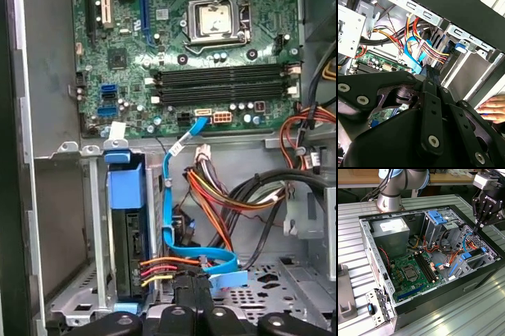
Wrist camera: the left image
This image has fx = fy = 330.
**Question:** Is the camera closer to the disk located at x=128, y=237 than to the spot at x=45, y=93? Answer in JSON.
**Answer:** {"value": true}

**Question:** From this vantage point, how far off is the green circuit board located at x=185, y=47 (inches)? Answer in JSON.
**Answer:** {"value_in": 14.0}

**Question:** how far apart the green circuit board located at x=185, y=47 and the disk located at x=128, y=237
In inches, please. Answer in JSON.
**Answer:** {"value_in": 8.9}

